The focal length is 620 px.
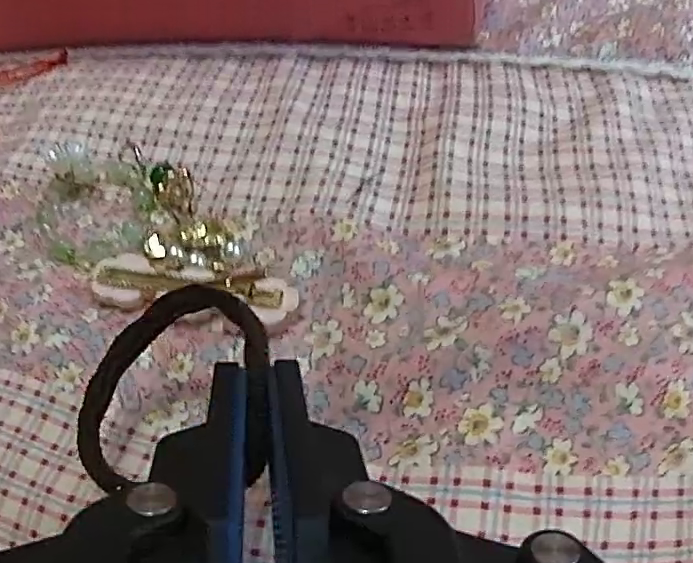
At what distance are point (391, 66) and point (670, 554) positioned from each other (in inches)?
7.84

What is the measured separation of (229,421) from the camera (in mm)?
97

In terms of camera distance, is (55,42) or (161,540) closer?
(161,540)

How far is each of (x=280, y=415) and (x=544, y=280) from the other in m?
0.097

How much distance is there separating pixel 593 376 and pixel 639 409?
15 mm

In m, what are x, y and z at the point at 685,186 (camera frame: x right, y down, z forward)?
(0.120, -0.030, 0.189)

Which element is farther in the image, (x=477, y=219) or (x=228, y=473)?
(x=477, y=219)

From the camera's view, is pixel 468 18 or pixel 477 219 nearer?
pixel 477 219

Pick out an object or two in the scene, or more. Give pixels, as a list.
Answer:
- dark brown hair tie (149, 361)

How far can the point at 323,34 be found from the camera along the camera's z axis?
240mm

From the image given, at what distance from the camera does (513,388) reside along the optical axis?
0.493 ft

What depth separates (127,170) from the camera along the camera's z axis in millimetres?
215

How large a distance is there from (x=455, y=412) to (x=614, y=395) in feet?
0.136

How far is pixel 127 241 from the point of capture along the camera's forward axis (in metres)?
0.196

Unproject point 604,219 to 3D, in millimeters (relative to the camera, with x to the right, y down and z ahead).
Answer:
(83, -18, 183)

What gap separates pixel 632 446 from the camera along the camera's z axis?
0.448 ft

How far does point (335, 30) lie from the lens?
9.39 inches

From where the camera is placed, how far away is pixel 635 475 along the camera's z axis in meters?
0.132
